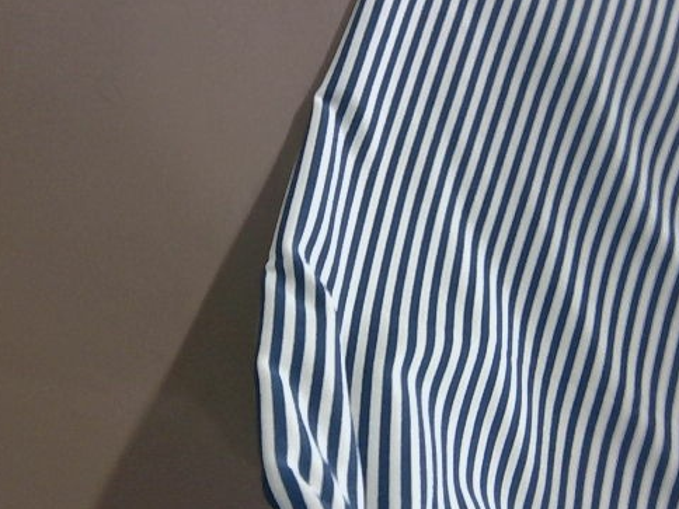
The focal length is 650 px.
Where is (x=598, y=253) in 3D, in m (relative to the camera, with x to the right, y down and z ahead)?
(0.102, -0.001, 0.264)

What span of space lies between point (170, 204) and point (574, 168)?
0.515ft

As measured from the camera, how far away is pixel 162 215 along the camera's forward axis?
9.00 inches

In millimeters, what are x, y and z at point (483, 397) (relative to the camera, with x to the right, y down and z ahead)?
(54, 54, 249)

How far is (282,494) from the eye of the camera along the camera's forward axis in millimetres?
184

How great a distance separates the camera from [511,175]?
0.259 meters

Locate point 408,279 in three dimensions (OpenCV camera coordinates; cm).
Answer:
(2.6, 0.9, 24.6)

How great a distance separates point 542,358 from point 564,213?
0.057 meters

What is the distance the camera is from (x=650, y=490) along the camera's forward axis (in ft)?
0.857

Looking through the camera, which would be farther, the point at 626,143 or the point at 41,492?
the point at 626,143

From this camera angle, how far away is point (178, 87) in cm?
23.1

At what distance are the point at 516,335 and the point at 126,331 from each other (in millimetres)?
147

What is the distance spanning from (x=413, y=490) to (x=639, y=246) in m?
0.131

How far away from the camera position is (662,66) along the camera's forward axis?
0.883 ft

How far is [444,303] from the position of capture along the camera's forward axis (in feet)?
0.814

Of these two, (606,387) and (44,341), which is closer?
(44,341)

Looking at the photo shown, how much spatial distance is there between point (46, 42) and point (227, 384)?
0.451 ft

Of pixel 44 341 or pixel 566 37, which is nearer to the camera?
pixel 44 341

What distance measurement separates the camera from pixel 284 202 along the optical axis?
0.771 ft

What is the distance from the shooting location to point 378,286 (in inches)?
9.56

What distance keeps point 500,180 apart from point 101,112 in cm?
15.2
